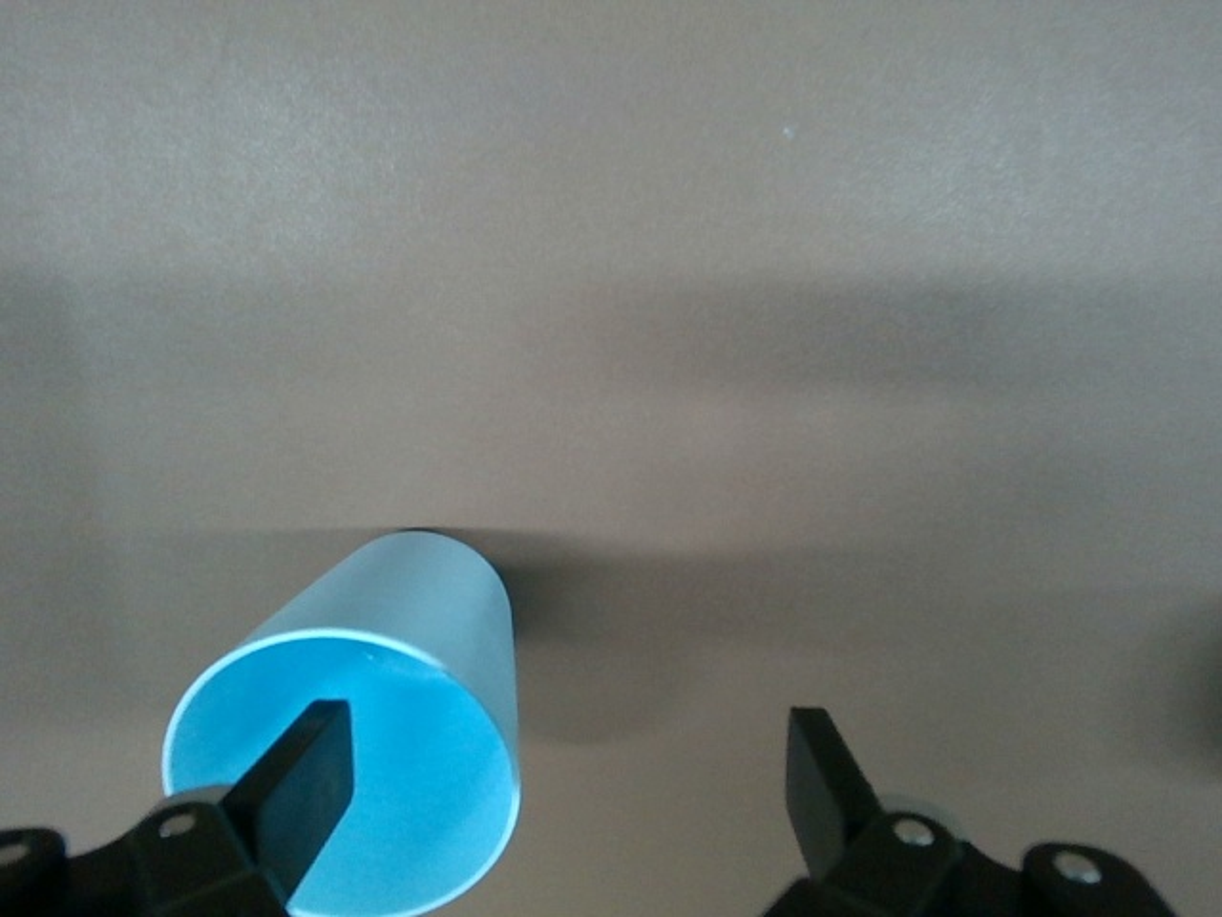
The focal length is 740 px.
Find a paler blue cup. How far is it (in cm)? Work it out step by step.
Pixel: (401, 635)
Edges: (276, 613), (485, 872)
Apparent size = sqrt((485 - 276)^2 + (872 - 613)^2) = 333 px
Physical size ≈ 7.6 cm
Depth = focal length * physical size / apparent size = 740 * 7.6 / 333 = 16.9 cm
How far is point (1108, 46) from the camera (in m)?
0.199
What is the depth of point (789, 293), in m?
0.215
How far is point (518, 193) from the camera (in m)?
0.205
